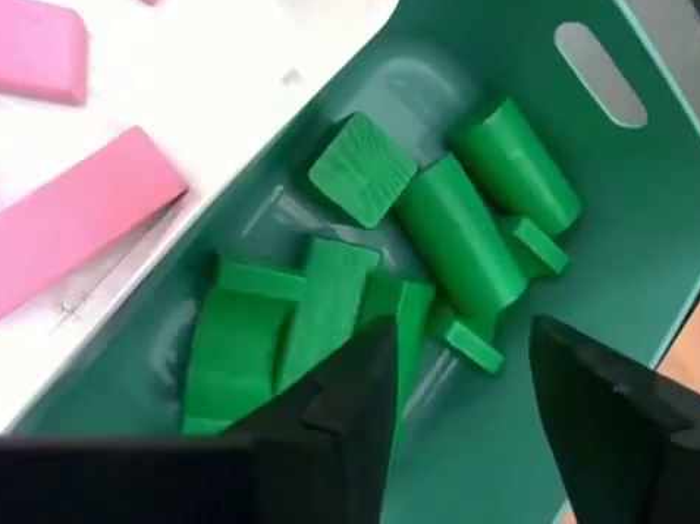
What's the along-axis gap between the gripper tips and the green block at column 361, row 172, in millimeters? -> About 76 millimeters.
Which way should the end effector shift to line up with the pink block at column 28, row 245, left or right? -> Left.
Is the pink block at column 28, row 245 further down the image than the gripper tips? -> No.
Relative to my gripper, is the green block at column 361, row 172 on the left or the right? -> Left.
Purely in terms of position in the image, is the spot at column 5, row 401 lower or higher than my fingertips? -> Lower.
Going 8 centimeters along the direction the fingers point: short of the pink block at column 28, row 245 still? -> No.
